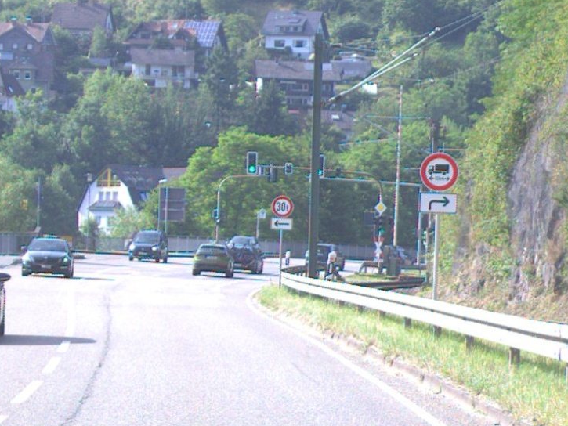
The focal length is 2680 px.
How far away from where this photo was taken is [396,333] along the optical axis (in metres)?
37.8

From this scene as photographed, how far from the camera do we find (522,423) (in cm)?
2255

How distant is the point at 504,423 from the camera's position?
22643 millimetres

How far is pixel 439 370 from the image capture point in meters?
30.8

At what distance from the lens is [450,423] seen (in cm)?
2271

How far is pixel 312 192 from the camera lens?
73.9 m

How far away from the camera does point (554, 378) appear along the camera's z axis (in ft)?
80.2
